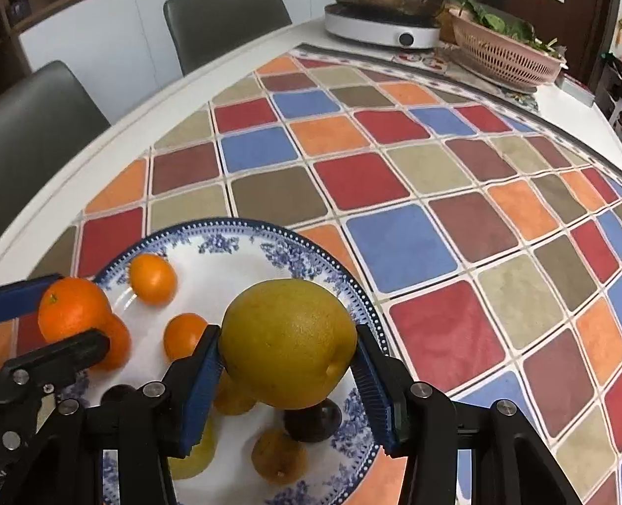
**Question:** distance from the plate located at (233, 241) to the big yellow-green pear located at (288, 343), in mm?
**Answer:** about 132 millimeters

**Question:** How far away does the big yellow-green pear located at (288, 343) sit from the point where this was shot, in mm?
**Answer:** about 91 millimeters

**Question:** How much farther away does point (508, 359) sit than point (210, 499), in mm?
**Answer:** about 50 millimeters

**Question:** What depth would a depth sensor at the camera report for the plate located at (233, 241), in mm?
**Answer:** about 209 millimeters

**Question:** Need the farther of point (277, 139) and point (79, 79) from the camera.
**Answer:** point (79, 79)

